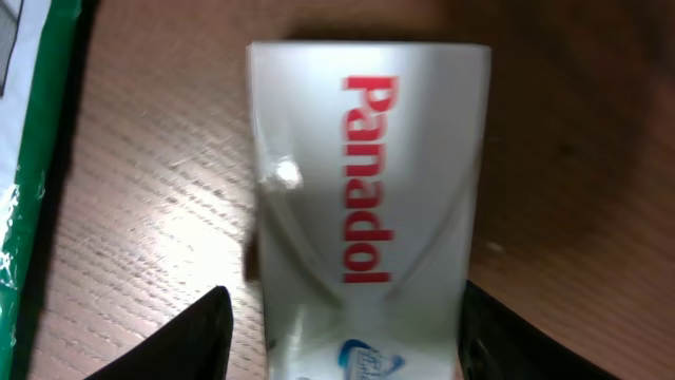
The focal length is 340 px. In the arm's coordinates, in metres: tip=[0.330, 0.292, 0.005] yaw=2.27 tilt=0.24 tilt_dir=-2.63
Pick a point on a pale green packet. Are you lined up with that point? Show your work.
Pale green packet: at (38, 21)
Where the gripper would land: (333, 314)
Error right in the picture ≈ -0.069 m
Error up in the picture ≈ 0.075 m
Picture right, in the arm's axes = (cos(yaw), sin(yaw)) = (cos(2.27), sin(2.27)) = (-0.644, 0.765)
Picture up, in the arm's axes = (-sin(yaw), cos(yaw)) = (-0.765, -0.644)
Move = error right × picture right + error up × picture up = -0.069 × (-0.644, 0.765) + 0.075 × (-0.765, -0.644) = (-0.013, -0.101) m
Target = tip + move = (0.330, 0.292) + (-0.013, -0.101) = (0.317, 0.191) m
Distance to move = √((-0.013)² + (-0.101)²) = 0.102 m
Lined up (within 0.02 m)? 0.102 ≥ 0.02, so no
